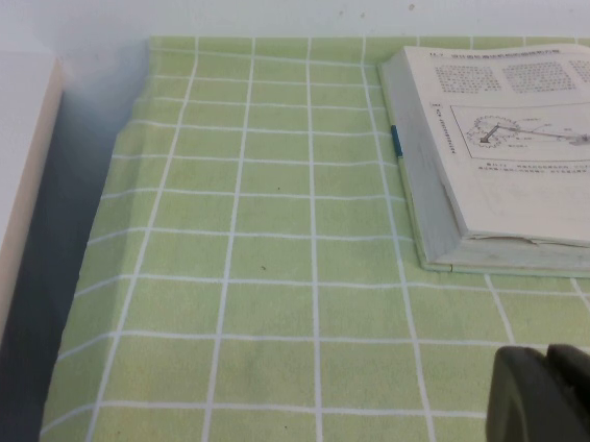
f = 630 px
Question: From this vantage point, how far off is pixel x=294, y=433?
A. 18.6 cm
B. 27.3 cm
Answer: B

Question: What's farther from the viewpoint: pixel x=188, y=82 or pixel x=460, y=198?
A. pixel x=188, y=82
B. pixel x=460, y=198
Answer: A

Question: Please tell me the depth of pixel x=346, y=381 as seen from the camera.
A. 29.7 cm
B. 16.0 cm
Answer: A

Question: What depth would a depth sensor at the camera report for pixel x=502, y=149?
A. 42.9 cm
B. 145.4 cm
C. 78.9 cm
Answer: A

Question: Looking at this photo, is pixel x=576, y=171 or pixel x=468, y=70 farther from where the picture was taken?
A. pixel x=576, y=171
B. pixel x=468, y=70
Answer: B

Question: What distance is there between pixel x=188, y=82 and pixel x=346, y=381?
A. 15.9 cm
B. 7.7 cm
C. 32.5 cm
Answer: C

